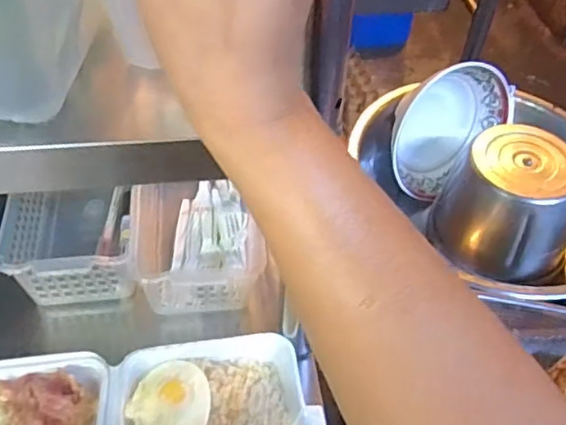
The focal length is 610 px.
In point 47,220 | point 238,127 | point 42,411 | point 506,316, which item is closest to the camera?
point 238,127

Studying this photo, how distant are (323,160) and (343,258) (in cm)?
4.0

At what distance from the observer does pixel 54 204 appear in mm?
731

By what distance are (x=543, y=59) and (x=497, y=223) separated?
1923 millimetres

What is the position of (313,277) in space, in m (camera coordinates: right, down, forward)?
(0.012, 0.026, 0.246)

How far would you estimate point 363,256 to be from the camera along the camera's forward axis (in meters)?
0.243

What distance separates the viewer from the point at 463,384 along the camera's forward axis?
22.8 cm

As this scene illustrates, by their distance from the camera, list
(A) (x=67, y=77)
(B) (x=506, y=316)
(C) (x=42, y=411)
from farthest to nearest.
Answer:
(B) (x=506, y=316)
(C) (x=42, y=411)
(A) (x=67, y=77)

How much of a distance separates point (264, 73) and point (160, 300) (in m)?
0.438

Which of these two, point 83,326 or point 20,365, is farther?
point 83,326

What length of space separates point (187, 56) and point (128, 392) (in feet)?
1.344

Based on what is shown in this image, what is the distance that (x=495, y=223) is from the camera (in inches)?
28.32

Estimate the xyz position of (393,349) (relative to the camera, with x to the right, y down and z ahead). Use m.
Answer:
(0.043, 0.053, 0.235)

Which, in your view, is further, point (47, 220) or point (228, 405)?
point (47, 220)

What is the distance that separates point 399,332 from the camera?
23.6 cm

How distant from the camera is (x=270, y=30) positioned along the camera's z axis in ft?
0.742

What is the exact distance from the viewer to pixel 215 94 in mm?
233

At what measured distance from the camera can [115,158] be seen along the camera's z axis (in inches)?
18.67

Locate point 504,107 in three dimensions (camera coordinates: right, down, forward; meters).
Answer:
(0.311, -0.147, 0.842)

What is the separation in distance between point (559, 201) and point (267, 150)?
557 mm

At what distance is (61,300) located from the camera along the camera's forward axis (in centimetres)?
63.2

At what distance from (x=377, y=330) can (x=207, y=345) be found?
1.251ft

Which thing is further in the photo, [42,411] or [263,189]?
[42,411]
